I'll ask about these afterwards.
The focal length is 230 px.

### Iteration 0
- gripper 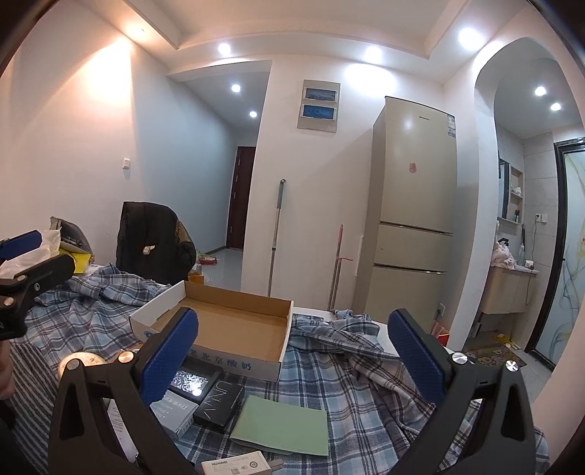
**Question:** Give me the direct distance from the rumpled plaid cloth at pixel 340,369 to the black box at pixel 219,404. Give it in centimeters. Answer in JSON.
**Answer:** {"value_cm": 18.4}

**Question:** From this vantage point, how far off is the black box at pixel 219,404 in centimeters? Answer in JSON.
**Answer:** {"value_cm": 18.4}

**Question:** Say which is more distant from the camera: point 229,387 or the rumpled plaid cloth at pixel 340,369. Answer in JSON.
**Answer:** {"value": "rumpled plaid cloth at pixel 340,369"}


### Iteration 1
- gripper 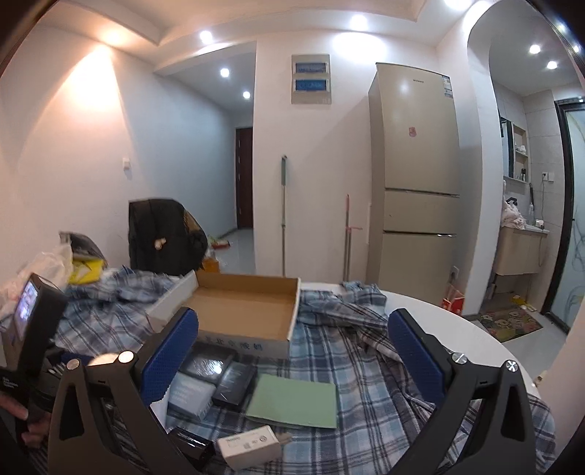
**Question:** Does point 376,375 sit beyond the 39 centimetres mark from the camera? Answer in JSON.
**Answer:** {"value": false}

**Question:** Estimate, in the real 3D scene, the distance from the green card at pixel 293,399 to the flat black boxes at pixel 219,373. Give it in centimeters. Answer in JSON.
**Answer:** {"value_cm": 9.7}

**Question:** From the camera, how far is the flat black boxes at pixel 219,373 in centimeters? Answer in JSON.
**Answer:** {"value_cm": 23.5}

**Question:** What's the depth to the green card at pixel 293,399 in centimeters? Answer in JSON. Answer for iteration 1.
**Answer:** {"value_cm": 21.0}

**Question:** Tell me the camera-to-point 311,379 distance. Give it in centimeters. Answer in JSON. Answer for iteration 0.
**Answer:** {"value_cm": 26.9}


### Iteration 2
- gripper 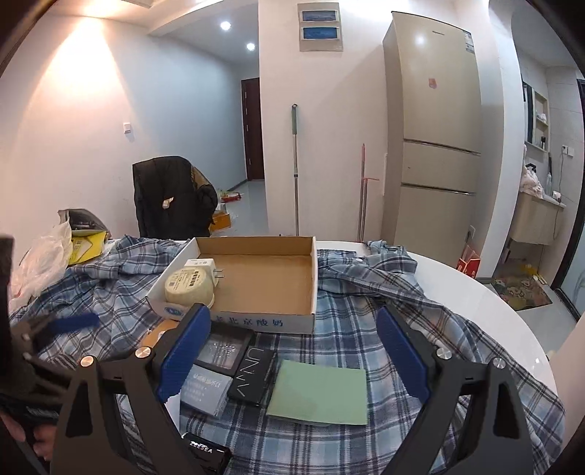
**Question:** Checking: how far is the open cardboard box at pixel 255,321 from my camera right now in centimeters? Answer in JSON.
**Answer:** {"value_cm": 25.8}

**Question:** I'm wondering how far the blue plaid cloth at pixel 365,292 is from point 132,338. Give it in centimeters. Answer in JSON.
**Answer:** {"value_cm": 35.2}


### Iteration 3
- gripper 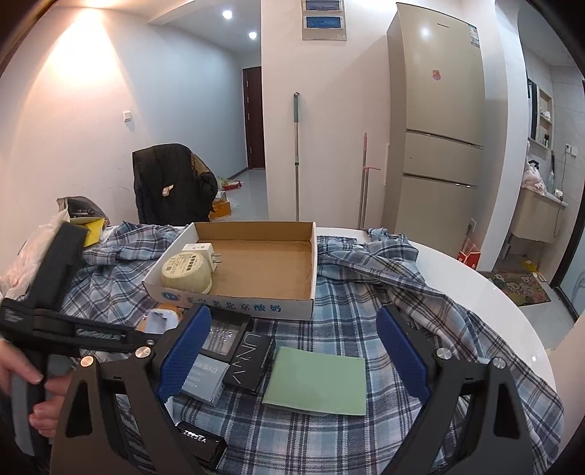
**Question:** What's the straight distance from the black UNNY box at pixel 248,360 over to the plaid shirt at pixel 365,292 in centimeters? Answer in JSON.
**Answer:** {"value_cm": 18.6}

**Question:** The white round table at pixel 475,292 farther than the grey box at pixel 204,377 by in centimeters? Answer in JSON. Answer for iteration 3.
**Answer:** {"value_cm": 10.6}

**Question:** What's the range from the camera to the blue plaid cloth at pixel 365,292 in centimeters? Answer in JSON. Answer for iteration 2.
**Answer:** {"value_cm": 31.4}

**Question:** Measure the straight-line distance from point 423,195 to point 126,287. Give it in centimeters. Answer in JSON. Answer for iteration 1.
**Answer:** {"value_cm": 141.9}

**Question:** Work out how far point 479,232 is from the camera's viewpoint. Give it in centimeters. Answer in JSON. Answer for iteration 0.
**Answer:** {"value_cm": 118.2}

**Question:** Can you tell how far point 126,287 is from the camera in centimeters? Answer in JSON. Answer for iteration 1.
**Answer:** {"value_cm": 41.5}

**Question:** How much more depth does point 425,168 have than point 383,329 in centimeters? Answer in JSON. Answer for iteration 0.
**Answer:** {"value_cm": 68.2}

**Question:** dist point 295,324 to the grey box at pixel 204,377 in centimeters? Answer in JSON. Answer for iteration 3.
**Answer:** {"value_cm": 12.7}

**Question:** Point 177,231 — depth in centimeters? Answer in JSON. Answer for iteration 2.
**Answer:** {"value_cm": 145.3}

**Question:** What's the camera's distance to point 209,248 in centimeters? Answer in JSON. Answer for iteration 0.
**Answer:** {"value_cm": 385.0}

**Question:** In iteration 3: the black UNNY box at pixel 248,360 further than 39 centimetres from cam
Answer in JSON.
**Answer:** {"value": false}

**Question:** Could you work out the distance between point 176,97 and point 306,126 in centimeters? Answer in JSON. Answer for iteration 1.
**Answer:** {"value_cm": 198.5}

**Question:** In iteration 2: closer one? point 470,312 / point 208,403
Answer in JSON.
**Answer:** {"value": "point 208,403"}

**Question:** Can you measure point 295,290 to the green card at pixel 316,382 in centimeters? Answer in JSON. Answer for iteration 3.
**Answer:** {"value_cm": 14.5}

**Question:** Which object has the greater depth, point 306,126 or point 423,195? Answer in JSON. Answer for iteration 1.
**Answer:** {"value": "point 306,126"}

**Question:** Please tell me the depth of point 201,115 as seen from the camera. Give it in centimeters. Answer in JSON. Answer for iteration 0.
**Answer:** {"value_cm": 275.6}

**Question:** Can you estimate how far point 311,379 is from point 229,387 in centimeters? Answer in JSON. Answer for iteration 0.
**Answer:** {"value_cm": 11.4}

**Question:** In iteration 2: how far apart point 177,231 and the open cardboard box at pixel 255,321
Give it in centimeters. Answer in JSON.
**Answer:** {"value_cm": 143.3}

